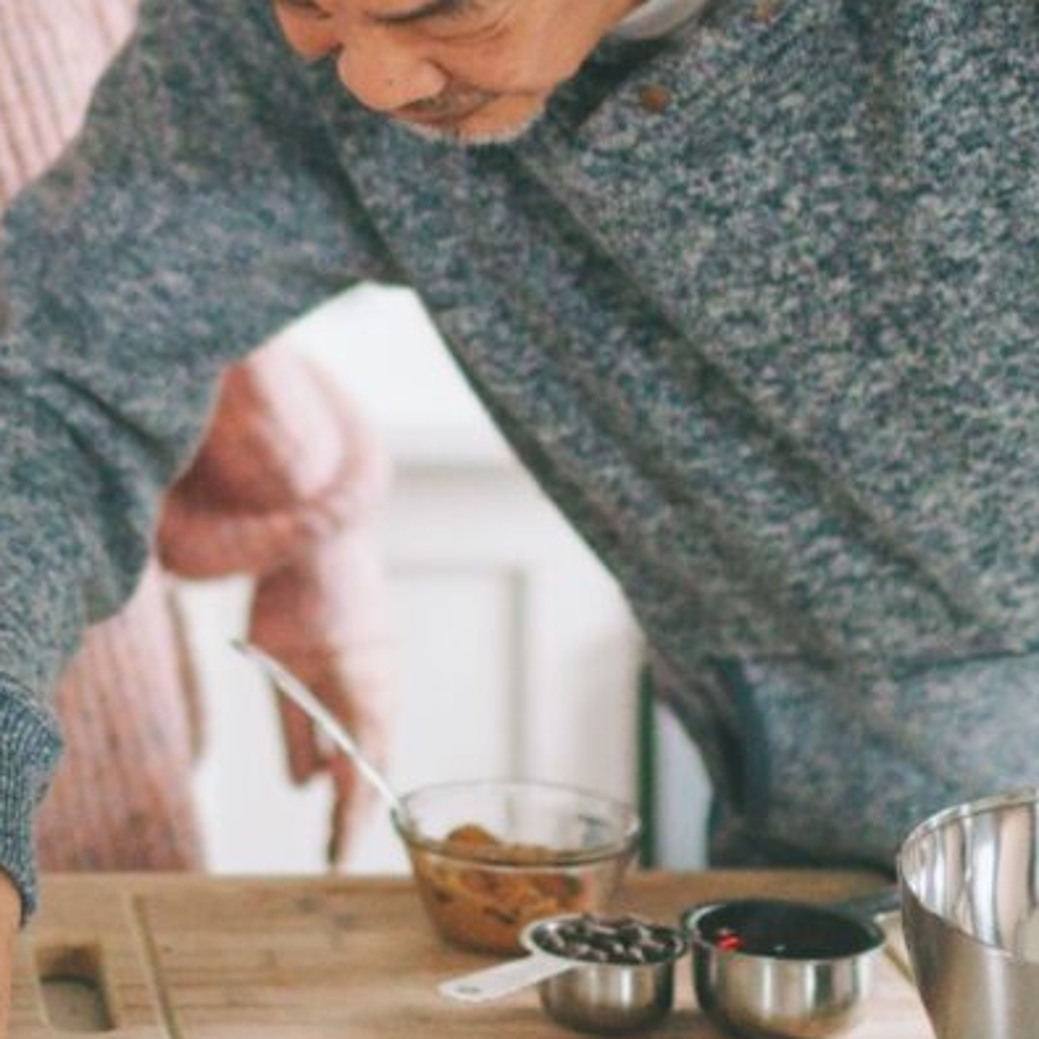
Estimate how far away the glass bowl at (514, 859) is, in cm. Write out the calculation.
Edges: (395, 831), (636, 831)
Actual size: about 10.7 cm
Size in the image = 636 - 395 = 241 px
Focal length: about 2830 px
Distance from the camera = focal length * actual size / size in the image = 2830 * 10.7 / 241 = 125.6 cm
